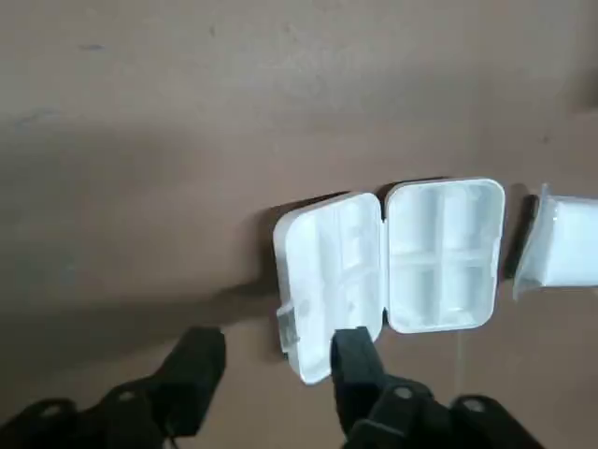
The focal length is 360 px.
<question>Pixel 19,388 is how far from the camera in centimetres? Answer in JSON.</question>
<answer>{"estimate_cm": 20.3}</answer>
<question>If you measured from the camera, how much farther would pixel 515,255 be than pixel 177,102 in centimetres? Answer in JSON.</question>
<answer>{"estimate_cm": 11.2}</answer>
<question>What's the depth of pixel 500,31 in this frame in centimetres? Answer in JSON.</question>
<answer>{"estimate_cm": 23.5}</answer>
